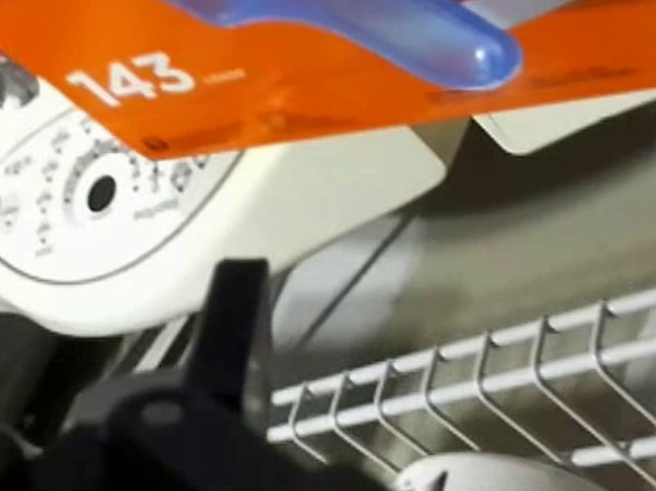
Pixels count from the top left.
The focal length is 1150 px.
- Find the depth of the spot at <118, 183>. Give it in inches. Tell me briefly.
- The estimated depth of the spot at <118, 183> from the camera is 29.0 inches.
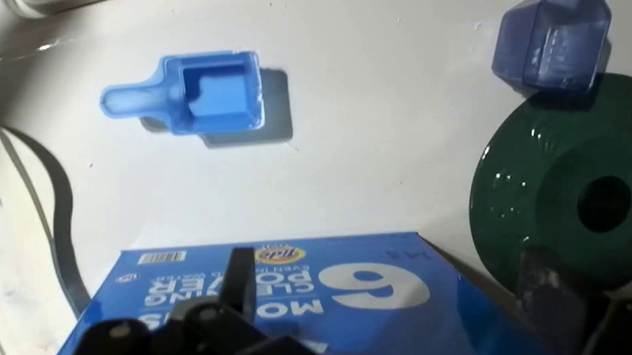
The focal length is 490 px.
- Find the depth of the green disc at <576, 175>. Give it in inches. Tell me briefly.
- The estimated depth of the green disc at <576, 175> from the camera is 19.4 inches.
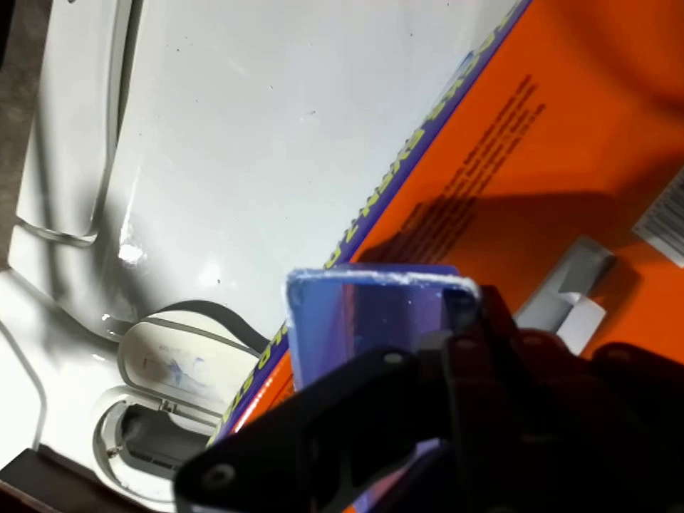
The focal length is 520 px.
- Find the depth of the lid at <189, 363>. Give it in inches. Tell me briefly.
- The estimated depth of the lid at <189, 363> from the camera is 20.3 inches.
